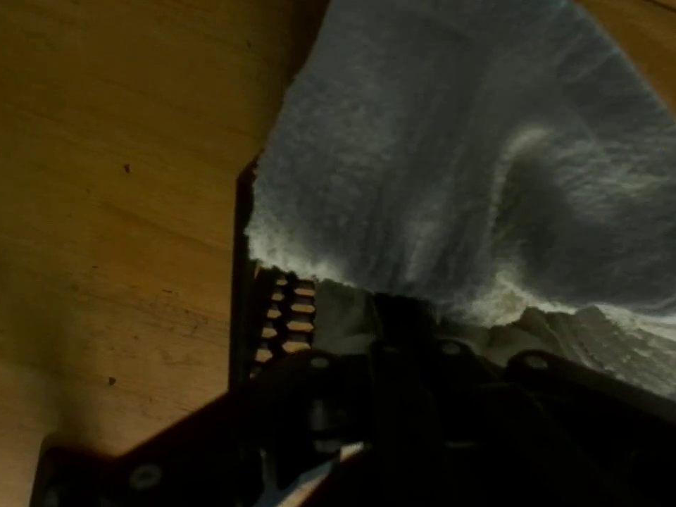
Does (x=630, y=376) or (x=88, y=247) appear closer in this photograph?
(x=630, y=376)

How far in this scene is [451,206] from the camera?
0.439 ft

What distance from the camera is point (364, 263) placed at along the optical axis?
0.453ft

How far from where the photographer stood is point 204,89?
0.871ft

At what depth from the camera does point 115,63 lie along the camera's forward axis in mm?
261

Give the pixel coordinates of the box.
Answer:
[287, 317]

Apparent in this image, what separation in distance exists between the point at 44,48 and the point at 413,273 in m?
0.239

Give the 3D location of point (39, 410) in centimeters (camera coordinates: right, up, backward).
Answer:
(-20.3, -10.8, -33.8)

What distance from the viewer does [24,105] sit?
0.882ft

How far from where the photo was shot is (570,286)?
5.04 inches

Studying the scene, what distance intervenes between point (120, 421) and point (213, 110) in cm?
21.8

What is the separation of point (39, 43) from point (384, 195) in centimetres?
22.9

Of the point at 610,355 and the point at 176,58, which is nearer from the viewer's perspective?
the point at 610,355

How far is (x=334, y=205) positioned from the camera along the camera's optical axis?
0.444ft

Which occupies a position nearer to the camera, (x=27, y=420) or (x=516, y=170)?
(x=516, y=170)

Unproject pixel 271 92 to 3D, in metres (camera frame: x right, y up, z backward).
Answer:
(-0.035, 0.083, -0.266)

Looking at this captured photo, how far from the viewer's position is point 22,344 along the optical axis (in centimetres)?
32.0

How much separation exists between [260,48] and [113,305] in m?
0.175

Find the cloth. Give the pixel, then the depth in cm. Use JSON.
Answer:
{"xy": [408, 154], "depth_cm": 13.2}
